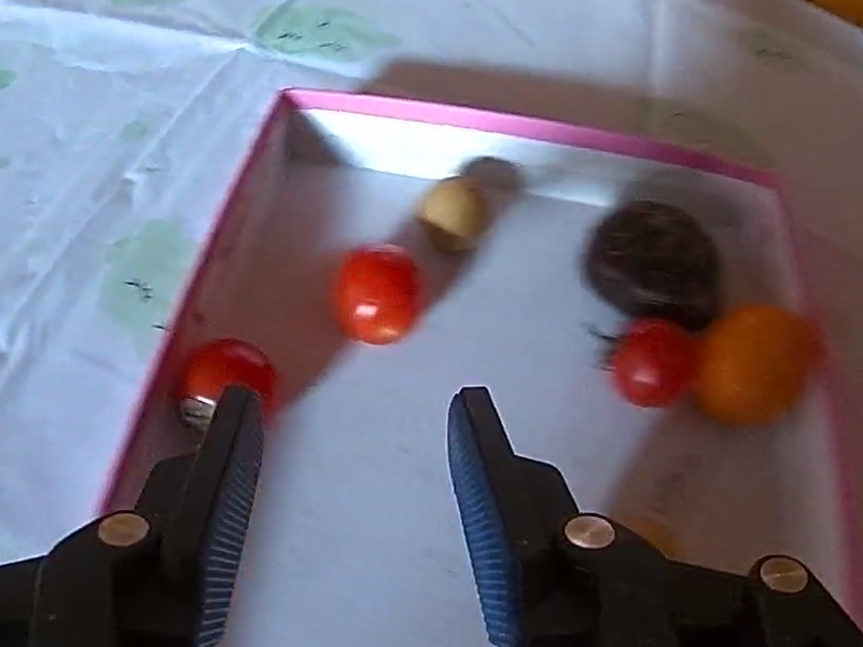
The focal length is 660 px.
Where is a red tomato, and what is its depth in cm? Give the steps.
Pixel: (377, 292)
Endpoints: (376, 245), (376, 344)
Apparent span = 344 - 245 = 99 px
True span ≈ 2.8 cm
Depth = focal length × true span / apparent span = 660 × 2.8 / 99 = 18.7 cm
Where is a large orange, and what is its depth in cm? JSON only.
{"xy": [761, 350], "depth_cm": 15.8}
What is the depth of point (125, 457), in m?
0.14
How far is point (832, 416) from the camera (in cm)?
14.8
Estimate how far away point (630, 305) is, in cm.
18.7
